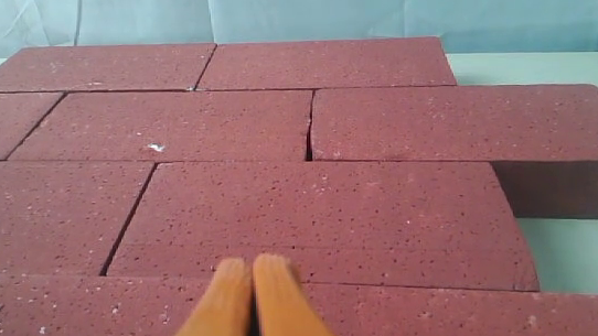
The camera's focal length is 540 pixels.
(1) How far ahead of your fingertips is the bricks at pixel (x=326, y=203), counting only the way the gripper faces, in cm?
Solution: I'd say 21.5 centimeters.
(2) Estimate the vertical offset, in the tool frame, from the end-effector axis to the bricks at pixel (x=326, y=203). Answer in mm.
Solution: It's 81 millimeters down in the gripper's frame.
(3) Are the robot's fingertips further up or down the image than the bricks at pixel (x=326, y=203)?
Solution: In the image, the robot's fingertips appear further down.
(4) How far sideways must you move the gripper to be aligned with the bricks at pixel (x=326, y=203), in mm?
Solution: About 47 millimeters to the right.
